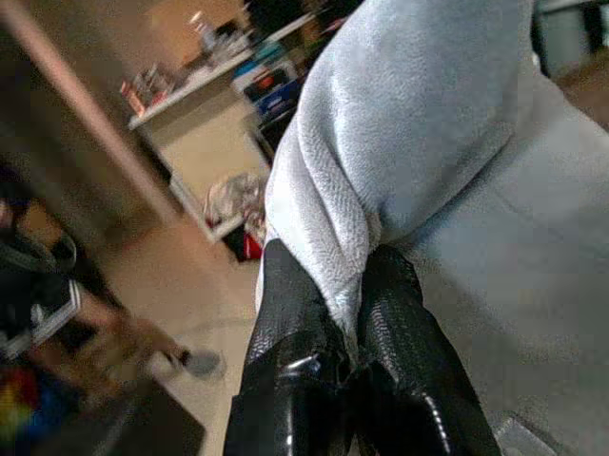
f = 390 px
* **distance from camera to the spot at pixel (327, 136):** 7.8 centimeters
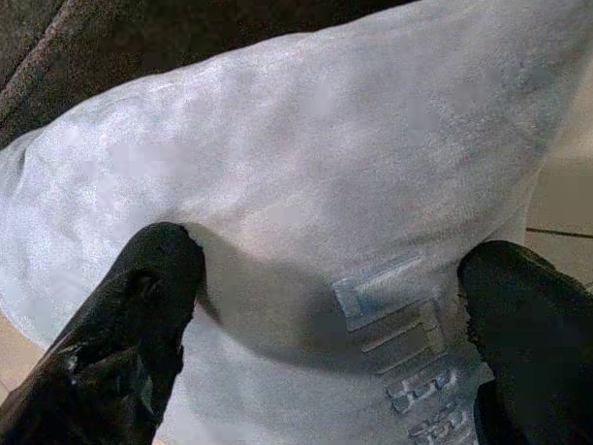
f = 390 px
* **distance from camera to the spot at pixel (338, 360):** 10.3 centimeters
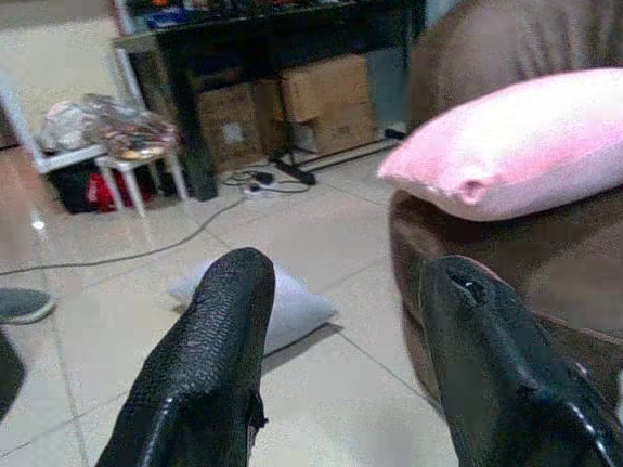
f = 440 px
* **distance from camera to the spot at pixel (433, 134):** 59.2 centimeters
